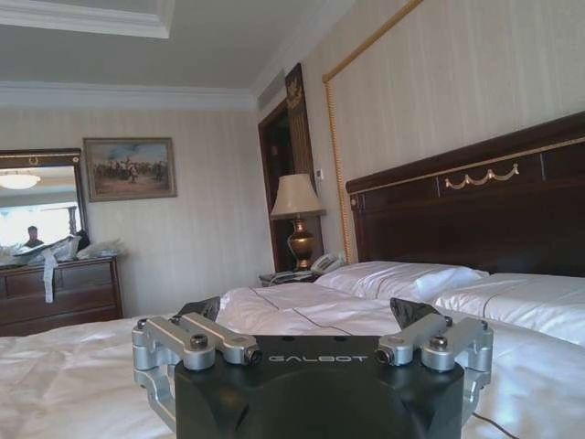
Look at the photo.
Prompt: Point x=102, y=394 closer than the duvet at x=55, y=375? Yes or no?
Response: Yes.

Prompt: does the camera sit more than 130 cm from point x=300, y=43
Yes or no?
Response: Yes.

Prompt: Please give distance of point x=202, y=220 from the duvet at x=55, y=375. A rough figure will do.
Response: They're about 278 cm apart.

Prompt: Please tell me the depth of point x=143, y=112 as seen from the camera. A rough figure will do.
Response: I'd say 357 cm.

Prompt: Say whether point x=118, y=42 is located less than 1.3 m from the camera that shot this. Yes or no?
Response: No.

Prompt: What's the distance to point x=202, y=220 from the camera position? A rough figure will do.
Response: Close to 374 cm.

